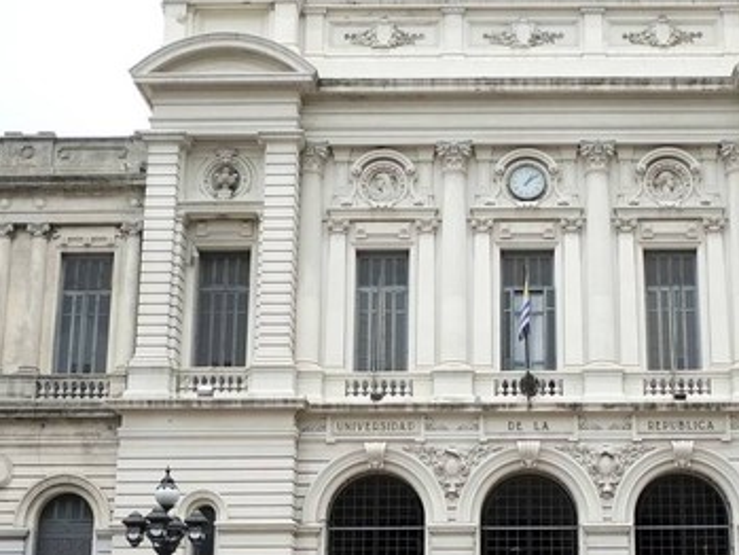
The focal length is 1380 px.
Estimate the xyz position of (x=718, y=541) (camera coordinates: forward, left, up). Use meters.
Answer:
(30.60, -7.92, -5.99)

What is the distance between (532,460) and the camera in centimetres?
3054

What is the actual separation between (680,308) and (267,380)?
9775 mm

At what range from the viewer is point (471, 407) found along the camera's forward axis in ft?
101

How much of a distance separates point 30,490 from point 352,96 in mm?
11982

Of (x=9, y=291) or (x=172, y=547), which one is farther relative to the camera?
(x=9, y=291)

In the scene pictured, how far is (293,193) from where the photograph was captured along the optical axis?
32735mm

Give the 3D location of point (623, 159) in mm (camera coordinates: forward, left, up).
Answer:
(32908, -6099, 2832)

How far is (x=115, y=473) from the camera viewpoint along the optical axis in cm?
3247

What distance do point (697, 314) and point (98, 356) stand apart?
47.7 feet

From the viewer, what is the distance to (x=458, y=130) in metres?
33.3

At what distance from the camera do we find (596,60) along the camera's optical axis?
33600 mm

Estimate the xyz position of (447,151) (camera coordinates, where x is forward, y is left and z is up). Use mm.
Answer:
(33063, -1878, 3005)

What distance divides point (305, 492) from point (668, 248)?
10.2 m

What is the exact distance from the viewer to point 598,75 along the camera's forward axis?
33175 millimetres

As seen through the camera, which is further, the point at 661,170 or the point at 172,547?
the point at 661,170

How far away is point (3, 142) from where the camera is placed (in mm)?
36108

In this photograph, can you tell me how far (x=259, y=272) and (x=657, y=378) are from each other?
9.53 m

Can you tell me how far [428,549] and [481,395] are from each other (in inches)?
146

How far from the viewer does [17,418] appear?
33.3 m

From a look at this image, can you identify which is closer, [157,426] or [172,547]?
[172,547]
